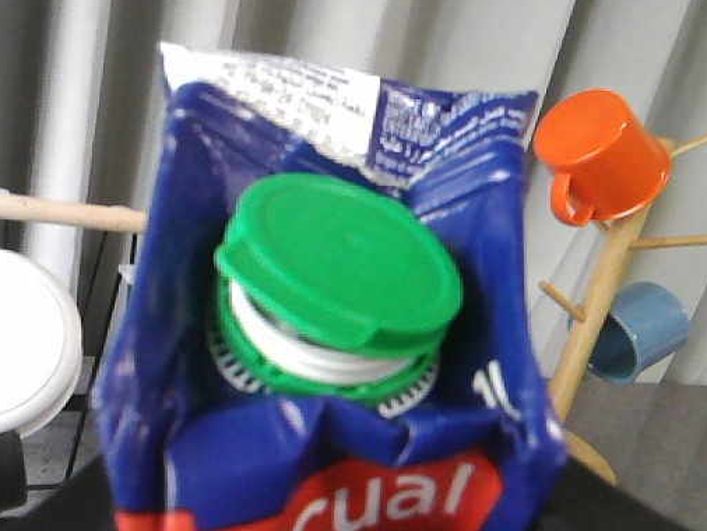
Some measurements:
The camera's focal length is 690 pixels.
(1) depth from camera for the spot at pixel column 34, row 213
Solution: 363 mm
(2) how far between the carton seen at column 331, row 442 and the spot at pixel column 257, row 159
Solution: 38 mm
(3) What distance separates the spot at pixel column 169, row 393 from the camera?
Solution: 67 mm
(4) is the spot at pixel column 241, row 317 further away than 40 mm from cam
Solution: yep
